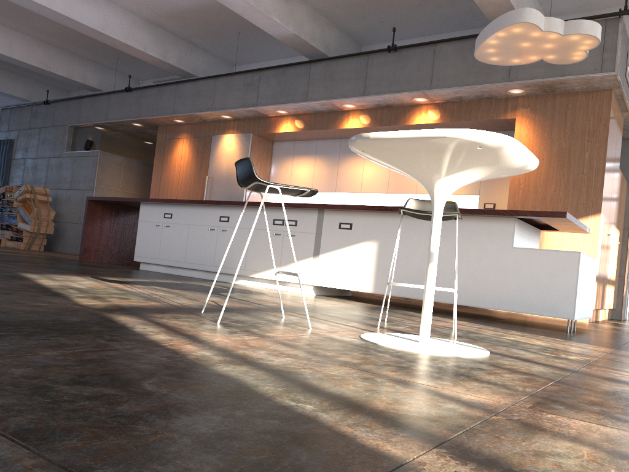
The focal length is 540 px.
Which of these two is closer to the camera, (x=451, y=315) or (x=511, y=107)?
(x=451, y=315)

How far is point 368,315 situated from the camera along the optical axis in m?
3.97

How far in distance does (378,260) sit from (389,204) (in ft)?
11.2

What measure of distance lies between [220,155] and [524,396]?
8.68 meters

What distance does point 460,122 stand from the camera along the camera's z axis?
733cm

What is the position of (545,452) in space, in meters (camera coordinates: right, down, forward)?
(0.42, 0.42, 1.11)

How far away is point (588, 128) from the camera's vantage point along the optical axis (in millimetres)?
6381

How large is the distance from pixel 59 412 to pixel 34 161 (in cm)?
1313

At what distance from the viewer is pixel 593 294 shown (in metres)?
5.06

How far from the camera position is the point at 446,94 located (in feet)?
23.3

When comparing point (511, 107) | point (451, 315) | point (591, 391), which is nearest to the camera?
point (591, 391)

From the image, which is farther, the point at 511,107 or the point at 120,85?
the point at 120,85

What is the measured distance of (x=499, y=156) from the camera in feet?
7.78

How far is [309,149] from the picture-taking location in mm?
9321

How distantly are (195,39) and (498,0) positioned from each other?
5.49 metres

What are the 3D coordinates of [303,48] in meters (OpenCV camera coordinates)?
(-0.51, -2.94, 8.03)

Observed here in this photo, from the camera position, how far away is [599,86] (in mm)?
6252

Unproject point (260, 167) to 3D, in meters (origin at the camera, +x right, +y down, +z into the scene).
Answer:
(-1.36, -1.41, 9.53)

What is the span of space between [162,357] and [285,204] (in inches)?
171

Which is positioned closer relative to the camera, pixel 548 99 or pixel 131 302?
pixel 131 302

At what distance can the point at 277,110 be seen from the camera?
8.74m

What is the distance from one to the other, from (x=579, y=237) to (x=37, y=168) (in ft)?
37.2

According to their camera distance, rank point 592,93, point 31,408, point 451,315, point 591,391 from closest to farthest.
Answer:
1. point 31,408
2. point 591,391
3. point 451,315
4. point 592,93
